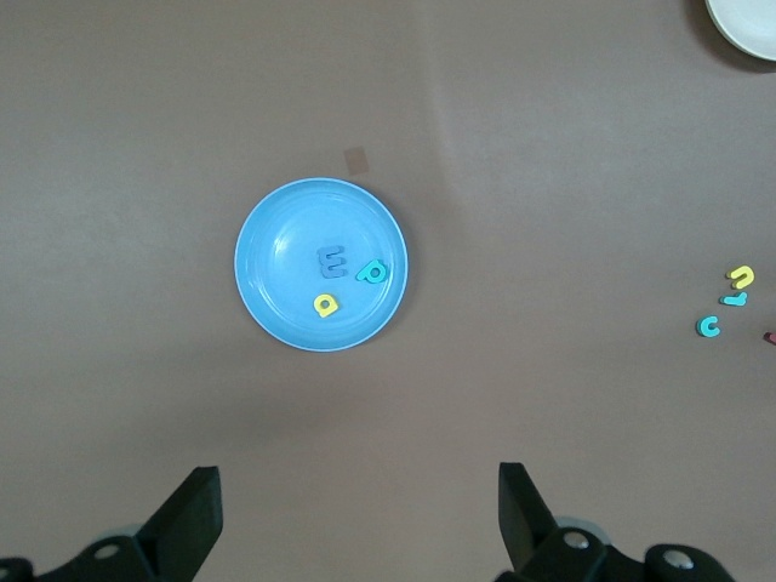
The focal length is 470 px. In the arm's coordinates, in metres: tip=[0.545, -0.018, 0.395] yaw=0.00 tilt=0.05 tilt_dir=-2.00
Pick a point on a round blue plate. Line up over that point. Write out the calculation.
Round blue plate: at (273, 243)
Going straight down, the gripper lands at: (390, 305)
Gap right in the picture ≈ -0.136 m
Gap up in the picture ≈ 0.074 m
Picture right, in the arm's axes = (cos(yaw), sin(yaw)) = (cos(0.00), sin(0.00)) = (1.000, 0.000)
Picture up, in the arm's axes = (-sin(yaw), cos(yaw)) = (0.000, 1.000)
Move = gap right × picture right + gap up × picture up = -0.136 × (1.000, 0.000) + 0.074 × (0.000, 1.000) = (-0.136, 0.074) m
Goal = tip + move = (0.545, -0.018) + (-0.136, 0.074) = (0.409, 0.056) m
Distance to move = √((-0.136)² + 0.074²) = 0.155 m
Lined up already (within 0.02 m)? 0.155 ≥ 0.02, so no
